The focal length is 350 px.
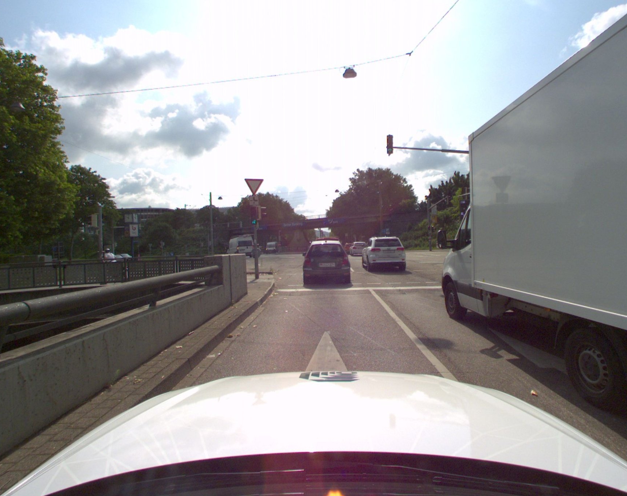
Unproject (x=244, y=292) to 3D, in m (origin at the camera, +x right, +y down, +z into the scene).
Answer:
(-1.69, 1.08, 8.82)

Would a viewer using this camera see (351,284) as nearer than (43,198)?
Yes

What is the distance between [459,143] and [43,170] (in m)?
28.3

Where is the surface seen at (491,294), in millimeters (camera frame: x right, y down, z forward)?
(3056, 787, 5989)

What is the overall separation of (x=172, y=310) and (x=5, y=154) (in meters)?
26.1

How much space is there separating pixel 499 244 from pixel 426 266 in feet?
47.5

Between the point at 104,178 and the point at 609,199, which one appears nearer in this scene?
the point at 609,199

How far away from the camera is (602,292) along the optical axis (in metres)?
2.77

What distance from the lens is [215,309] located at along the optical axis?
6.85 meters

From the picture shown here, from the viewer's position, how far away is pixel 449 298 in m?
7.01

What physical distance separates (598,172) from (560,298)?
46.5 inches

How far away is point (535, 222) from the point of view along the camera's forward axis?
11.9ft

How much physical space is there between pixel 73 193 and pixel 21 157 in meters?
3.78

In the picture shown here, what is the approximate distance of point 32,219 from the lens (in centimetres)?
2340

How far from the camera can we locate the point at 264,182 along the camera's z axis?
16.6 meters

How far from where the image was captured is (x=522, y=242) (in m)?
3.89

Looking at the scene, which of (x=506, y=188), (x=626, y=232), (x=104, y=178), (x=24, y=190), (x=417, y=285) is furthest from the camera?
(x=104, y=178)

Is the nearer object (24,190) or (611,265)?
(611,265)

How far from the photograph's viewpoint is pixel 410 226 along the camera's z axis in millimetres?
57577

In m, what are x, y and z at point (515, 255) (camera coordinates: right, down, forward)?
(2.37, 0.08, 4.06)

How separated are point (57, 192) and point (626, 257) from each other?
103 feet

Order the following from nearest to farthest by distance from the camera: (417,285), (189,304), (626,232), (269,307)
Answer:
(626,232) → (189,304) → (269,307) → (417,285)

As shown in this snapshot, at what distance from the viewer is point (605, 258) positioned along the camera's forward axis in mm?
2729
